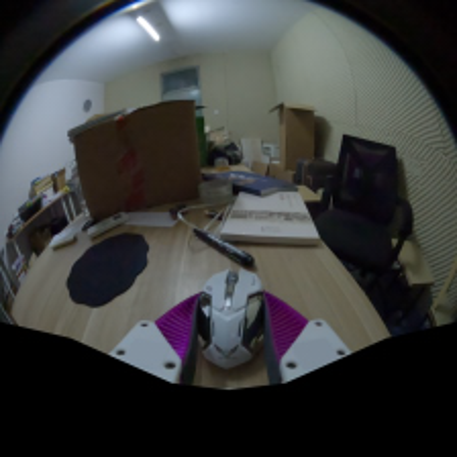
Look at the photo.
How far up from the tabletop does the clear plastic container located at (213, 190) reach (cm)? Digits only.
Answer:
4.7
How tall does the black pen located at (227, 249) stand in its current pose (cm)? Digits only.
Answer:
1.6
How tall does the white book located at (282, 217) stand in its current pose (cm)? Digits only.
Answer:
1.7
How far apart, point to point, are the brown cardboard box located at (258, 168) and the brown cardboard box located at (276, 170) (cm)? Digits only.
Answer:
62.2
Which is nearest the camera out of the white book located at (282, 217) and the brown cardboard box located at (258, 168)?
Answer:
white book
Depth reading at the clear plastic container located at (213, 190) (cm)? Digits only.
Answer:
45.8
